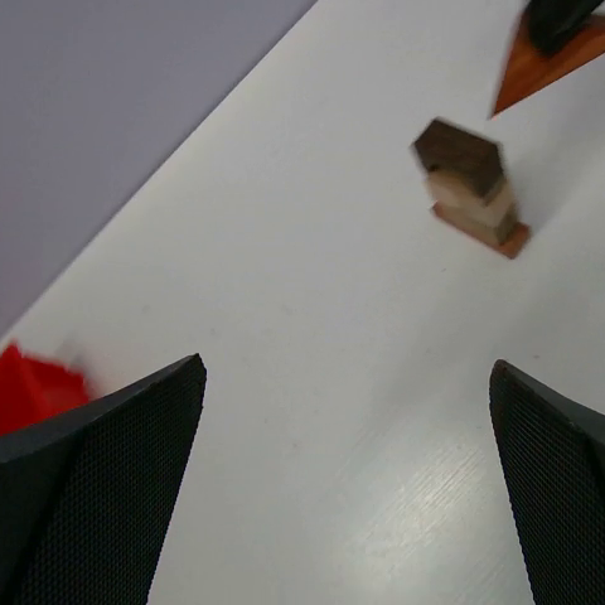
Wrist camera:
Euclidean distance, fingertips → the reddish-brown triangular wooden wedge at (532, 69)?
0.150 m.
